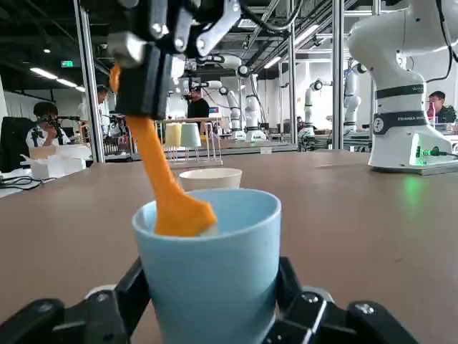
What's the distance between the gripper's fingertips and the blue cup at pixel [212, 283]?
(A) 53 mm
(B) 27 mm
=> (A)
